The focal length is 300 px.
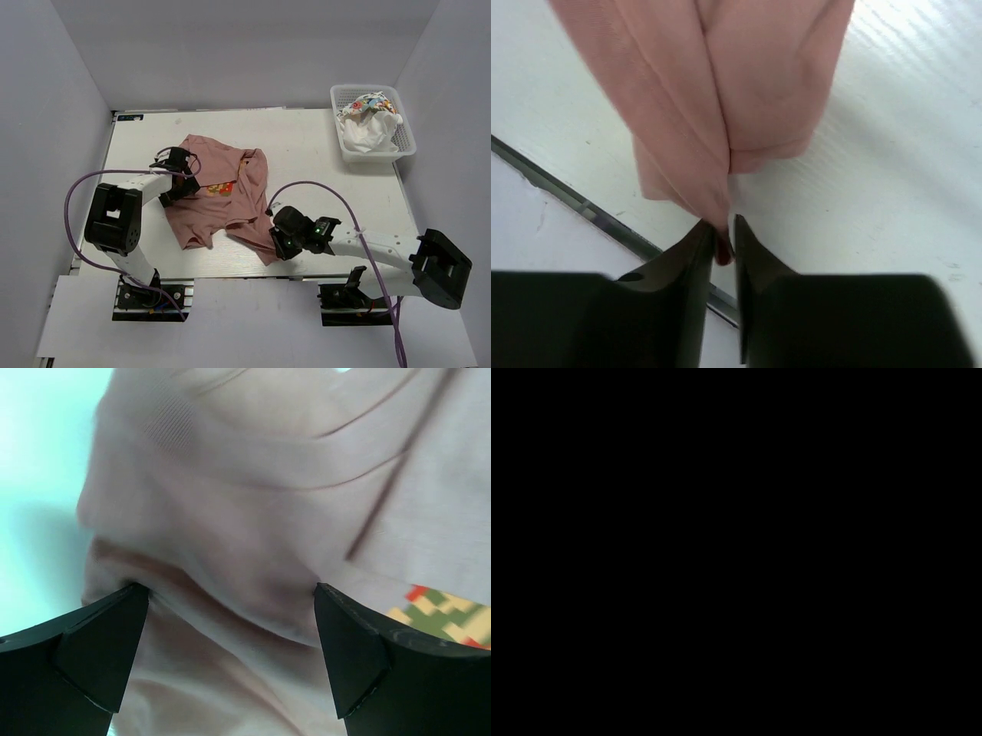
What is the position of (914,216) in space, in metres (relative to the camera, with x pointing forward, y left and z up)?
(0.147, -0.088, -0.014)

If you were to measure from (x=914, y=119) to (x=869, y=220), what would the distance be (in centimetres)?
5.3

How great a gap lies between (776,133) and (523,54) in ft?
0.449

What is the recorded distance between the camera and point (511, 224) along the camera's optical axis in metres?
0.205

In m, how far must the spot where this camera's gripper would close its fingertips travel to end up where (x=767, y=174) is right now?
0.033

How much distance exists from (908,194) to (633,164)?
143 mm

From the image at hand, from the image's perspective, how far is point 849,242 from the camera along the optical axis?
0.161 meters

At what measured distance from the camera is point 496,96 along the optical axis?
0.168 metres

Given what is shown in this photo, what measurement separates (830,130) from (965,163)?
6.1 centimetres

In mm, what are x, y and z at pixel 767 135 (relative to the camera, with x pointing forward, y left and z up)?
(143, -15, 25)

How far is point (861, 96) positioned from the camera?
0.129 m

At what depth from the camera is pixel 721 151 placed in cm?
15.0

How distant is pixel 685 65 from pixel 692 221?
0.085m

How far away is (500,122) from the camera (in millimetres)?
175

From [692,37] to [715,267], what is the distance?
0.422 ft

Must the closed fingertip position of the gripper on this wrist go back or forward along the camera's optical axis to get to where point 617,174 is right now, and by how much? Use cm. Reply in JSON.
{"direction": "forward", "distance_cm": 2.4}

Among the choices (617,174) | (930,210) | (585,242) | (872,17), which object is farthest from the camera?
(585,242)

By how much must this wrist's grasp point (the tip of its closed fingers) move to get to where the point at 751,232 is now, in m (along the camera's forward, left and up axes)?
(-0.031, -0.012, 0.000)

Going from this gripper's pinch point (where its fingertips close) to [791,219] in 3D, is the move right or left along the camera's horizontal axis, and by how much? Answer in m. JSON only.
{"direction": "right", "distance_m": 0.036}

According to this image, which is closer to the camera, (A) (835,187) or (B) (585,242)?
(A) (835,187)

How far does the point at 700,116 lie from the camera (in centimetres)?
14.5

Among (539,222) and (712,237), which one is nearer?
(712,237)

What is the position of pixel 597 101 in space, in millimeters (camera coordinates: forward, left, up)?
(156, 73, 46)

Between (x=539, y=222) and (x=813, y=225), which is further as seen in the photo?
(x=539, y=222)

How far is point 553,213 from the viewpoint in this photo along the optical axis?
0.192 m

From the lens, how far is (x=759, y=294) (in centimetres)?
4.1

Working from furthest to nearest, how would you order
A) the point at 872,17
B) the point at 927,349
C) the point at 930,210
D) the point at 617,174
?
the point at 617,174 → the point at 930,210 → the point at 872,17 → the point at 927,349
